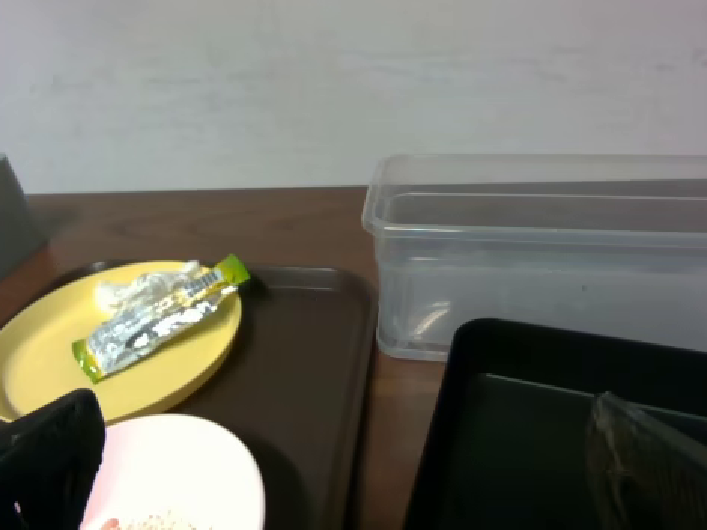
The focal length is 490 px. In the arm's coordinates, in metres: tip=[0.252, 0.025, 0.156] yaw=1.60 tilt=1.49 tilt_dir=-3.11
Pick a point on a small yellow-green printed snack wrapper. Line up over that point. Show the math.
Small yellow-green printed snack wrapper: pixel (146, 325)
Going straight down, the gripper lands: below the picture
Error right in the picture ≈ -0.153 m
Error up in the picture ≈ 0.218 m
Picture right, in the arm's axes = (cos(yaw), sin(yaw)) = (cos(1.60), sin(1.60)) = (-0.029, 1.000)
Picture up, in the arm's axes = (-sin(yaw), cos(yaw)) = (-1.000, -0.029)
Move = error right × picture right + error up × picture up = -0.153 × (-0.029, 1.000) + 0.218 × (-1.000, -0.029) = (-0.214, -0.159) m
Target = tip + move = (0.252, 0.025) + (-0.214, -0.159) = (0.038, -0.134) m
Length of the move = √((-0.214)² + (-0.159)²) = 0.267 m
Lined up before moving (within 0.02 m)? 0.267 ≥ 0.02, so no
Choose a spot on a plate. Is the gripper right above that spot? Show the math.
Plate: pixel (29, 372)
Going straight down, the gripper lands: below the picture
Error right in the picture ≈ -0.239 m
Error up in the picture ≈ 0.198 m
Picture right, in the arm's axes = (cos(yaw), sin(yaw)) = (cos(1.60), sin(1.60)) = (-0.029, 1.000)
Picture up, in the arm's axes = (-sin(yaw), cos(yaw)) = (-1.000, -0.029)
Move = error right × picture right + error up × picture up = -0.239 × (-0.029, 1.000) + 0.198 × (-1.000, -0.029) = (-0.191, -0.245) m
Target = tip + move = (0.252, 0.025) + (-0.191, -0.245) = (0.061, -0.220) m
Length of the move = √((-0.191)² + (-0.245)²) = 0.311 m
Lined up (within 0.02 m)? 0.311 ≥ 0.02, so no
